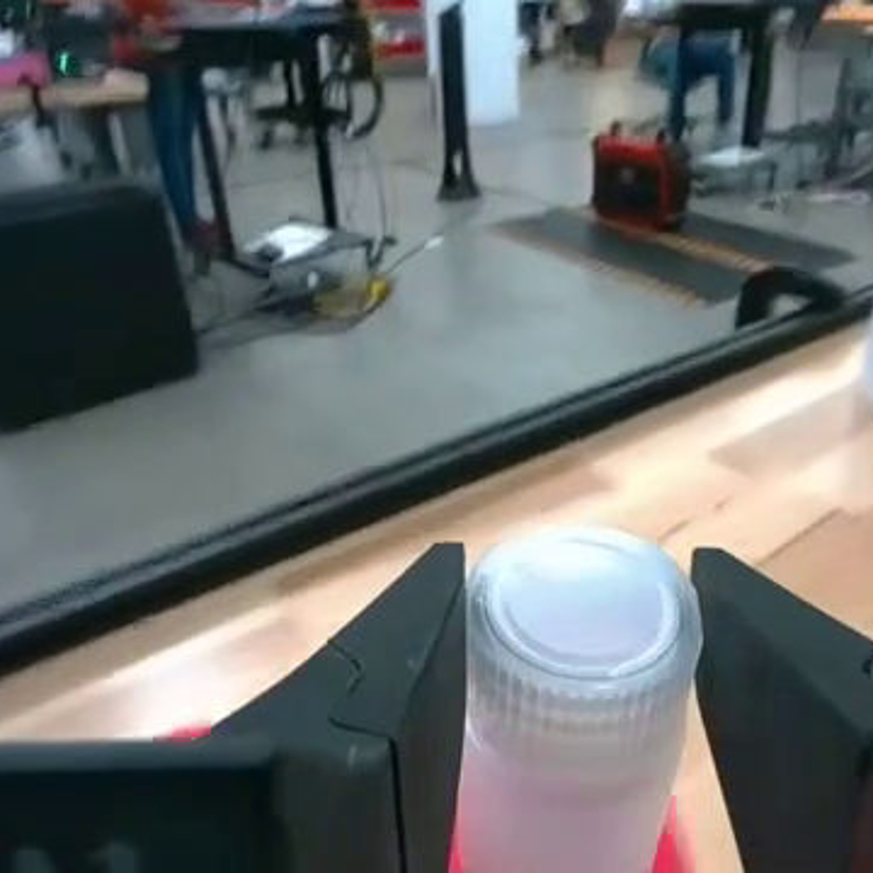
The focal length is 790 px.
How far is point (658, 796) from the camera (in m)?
0.109
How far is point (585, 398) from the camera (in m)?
0.447
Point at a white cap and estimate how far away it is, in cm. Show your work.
Pixel: (585, 619)
Endpoints: (584, 529), (584, 765)
Apparent span = 765 - 529 = 236 px
Actual span ≈ 3.0 cm
Distance from the camera = focal length × actual span / apparent span = 790 × 3.0 / 236 = 10.0 cm
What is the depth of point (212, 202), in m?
3.108
